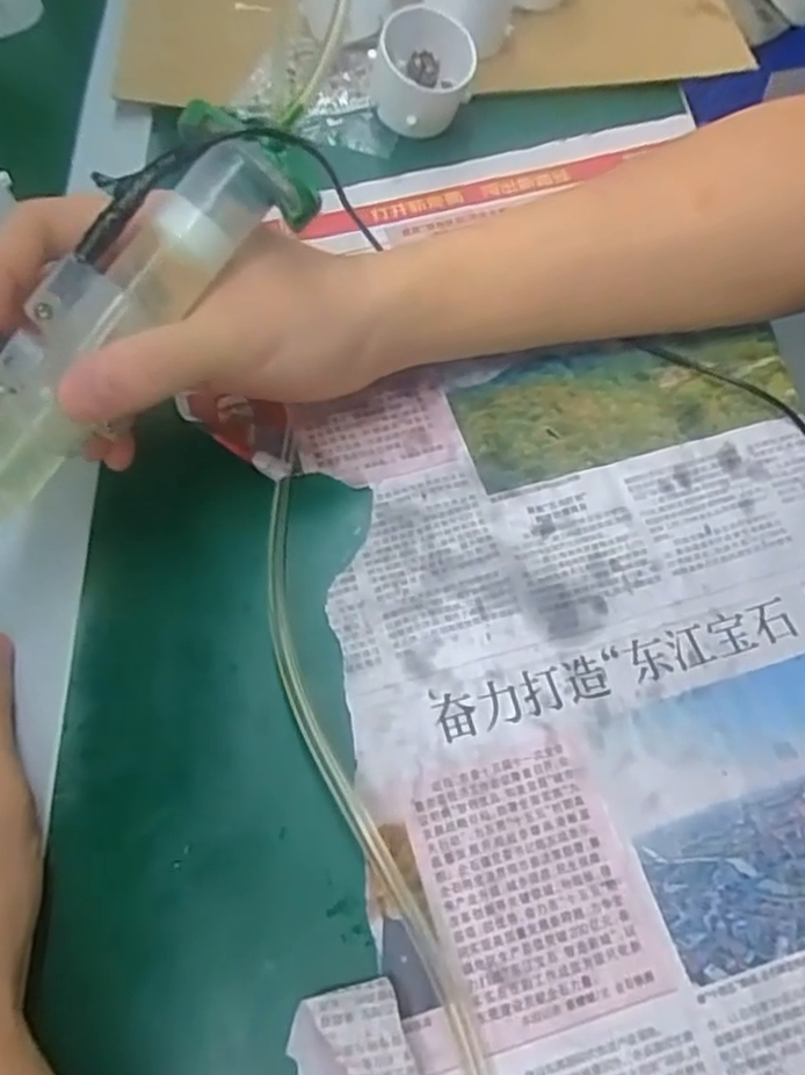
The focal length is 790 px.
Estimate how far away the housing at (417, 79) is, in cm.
41.7
